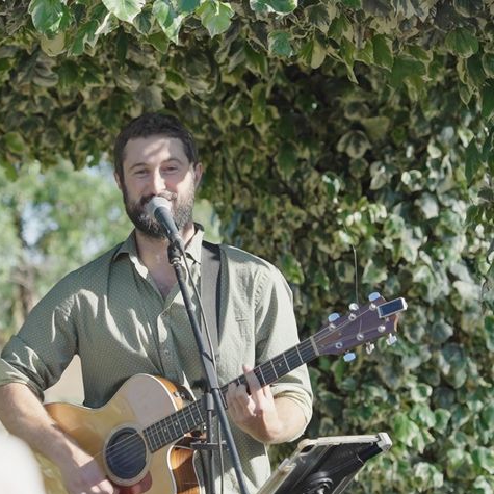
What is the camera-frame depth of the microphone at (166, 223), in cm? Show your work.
Opposite edges: (147, 201), (183, 248)
True size across the view ≈ 18.3 cm
Size in the image = √((183 - 147)² + (248 - 201)²) = 59 px
Focal length ≈ 2090 px
Distance from the camera = focal length · true size / size in the image = 2090 · 18.3 / 59 = 648.3 cm
